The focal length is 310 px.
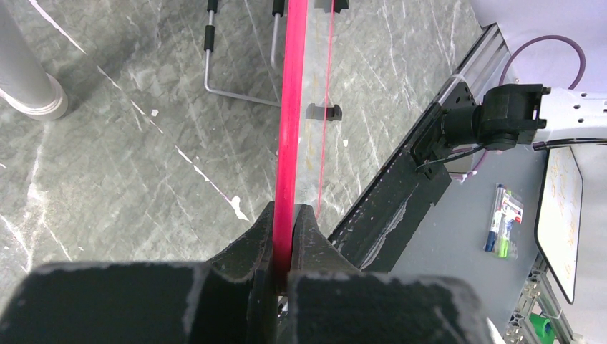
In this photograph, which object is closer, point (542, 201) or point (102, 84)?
point (102, 84)

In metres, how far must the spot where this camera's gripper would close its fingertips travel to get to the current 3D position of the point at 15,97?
0.195

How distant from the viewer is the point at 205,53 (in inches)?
13.14

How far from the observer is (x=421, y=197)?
0.513 metres

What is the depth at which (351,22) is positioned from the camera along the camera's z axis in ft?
1.445

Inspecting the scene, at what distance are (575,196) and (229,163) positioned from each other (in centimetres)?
98.3

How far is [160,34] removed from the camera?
311 mm

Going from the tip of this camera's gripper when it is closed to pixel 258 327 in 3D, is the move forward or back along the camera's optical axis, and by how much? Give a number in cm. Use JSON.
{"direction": "back", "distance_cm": 9.0}

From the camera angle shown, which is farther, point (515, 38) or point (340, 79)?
point (515, 38)

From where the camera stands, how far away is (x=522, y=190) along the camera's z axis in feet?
2.288

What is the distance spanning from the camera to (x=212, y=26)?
33.3 centimetres

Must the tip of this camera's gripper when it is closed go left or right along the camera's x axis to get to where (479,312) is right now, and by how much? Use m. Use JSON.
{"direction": "right", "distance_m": 0.025}

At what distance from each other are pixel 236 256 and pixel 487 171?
2.192 ft

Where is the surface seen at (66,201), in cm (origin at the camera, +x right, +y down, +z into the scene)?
(-20.9, 2.4, 27.1)

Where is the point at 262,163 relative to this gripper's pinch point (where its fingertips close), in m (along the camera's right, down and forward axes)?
(-0.042, -0.030, 0.220)

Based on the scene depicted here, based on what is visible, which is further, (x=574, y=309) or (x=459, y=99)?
(x=574, y=309)

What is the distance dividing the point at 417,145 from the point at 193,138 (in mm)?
347

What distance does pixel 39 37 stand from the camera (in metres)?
0.261

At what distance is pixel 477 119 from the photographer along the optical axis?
0.472 metres

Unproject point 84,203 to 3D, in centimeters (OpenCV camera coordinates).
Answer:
(-19.8, 2.7, 27.8)

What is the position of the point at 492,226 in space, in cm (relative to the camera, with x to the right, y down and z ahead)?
(38.7, 10.6, 62.6)

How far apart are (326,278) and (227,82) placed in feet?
1.130

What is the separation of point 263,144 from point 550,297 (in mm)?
848

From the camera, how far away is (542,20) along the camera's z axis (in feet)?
1.976

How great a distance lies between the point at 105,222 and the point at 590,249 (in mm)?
1145

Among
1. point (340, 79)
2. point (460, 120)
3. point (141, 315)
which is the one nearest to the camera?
point (141, 315)

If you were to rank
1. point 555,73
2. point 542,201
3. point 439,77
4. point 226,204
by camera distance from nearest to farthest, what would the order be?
1. point 226,204
2. point 439,77
3. point 555,73
4. point 542,201
